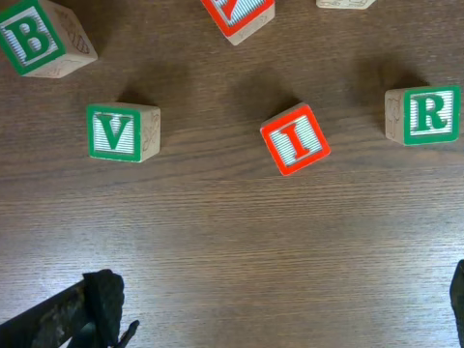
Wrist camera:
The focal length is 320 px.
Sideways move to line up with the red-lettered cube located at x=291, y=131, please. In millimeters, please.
right: 8 mm
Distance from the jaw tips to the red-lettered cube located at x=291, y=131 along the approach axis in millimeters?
93 mm
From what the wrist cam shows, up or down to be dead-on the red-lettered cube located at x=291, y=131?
up
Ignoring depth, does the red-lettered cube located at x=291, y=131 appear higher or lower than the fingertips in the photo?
higher
